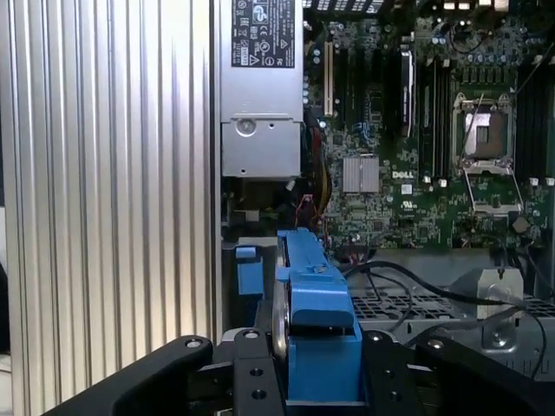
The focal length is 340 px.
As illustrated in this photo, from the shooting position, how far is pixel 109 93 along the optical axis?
1.396 feet

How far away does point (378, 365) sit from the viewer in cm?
9.8

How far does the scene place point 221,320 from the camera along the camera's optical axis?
0.941 ft

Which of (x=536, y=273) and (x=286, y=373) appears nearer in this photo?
(x=286, y=373)

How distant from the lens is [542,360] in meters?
0.350

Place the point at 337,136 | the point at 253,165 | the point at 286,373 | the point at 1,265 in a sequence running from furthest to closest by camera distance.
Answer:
the point at 1,265 → the point at 337,136 → the point at 253,165 → the point at 286,373

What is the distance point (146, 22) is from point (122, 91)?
91mm

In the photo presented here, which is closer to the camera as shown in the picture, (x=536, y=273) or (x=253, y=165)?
(x=253, y=165)

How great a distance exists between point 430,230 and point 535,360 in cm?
16.9

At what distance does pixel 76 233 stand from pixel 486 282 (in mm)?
477

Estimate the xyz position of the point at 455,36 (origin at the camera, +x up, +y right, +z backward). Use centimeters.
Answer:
(21.2, 21.5, -40.9)

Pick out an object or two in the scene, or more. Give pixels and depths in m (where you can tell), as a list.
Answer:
- grey power supply box (261,86): 0.270 m
- motherboard (416,131)
- disk (316,334): 0.108 m

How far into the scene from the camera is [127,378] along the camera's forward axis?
0.088 m

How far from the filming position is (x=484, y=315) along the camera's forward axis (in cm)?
34.8

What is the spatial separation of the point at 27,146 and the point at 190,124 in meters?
0.204

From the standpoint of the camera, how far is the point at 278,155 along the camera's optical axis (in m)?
0.274

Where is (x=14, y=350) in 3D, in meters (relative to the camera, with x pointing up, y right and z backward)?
(-0.177, -0.338, -0.435)

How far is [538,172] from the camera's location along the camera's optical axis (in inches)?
16.53
